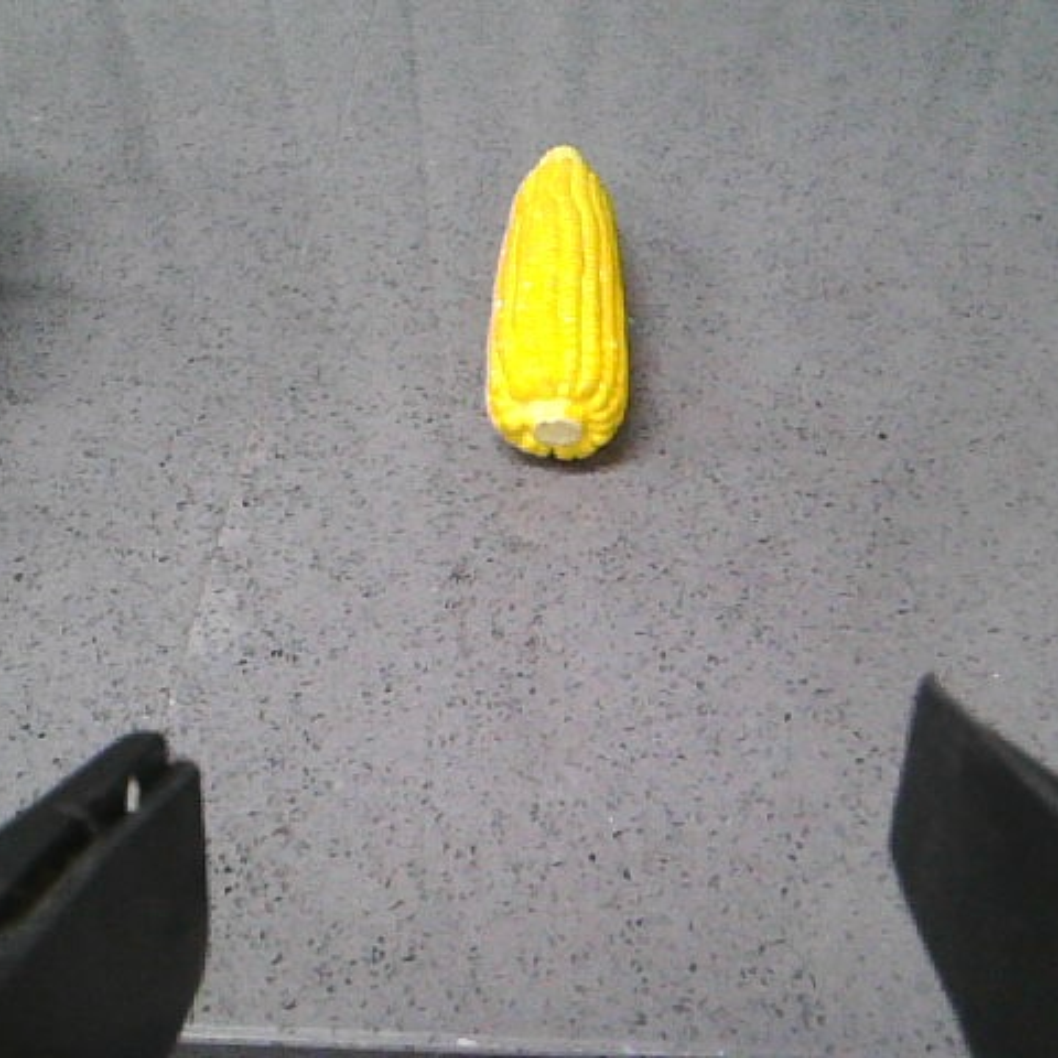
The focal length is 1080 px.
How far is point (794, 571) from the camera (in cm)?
36.5
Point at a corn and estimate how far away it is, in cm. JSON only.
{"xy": [556, 373], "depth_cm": 37.2}
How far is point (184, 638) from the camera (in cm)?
34.6
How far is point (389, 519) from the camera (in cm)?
38.0
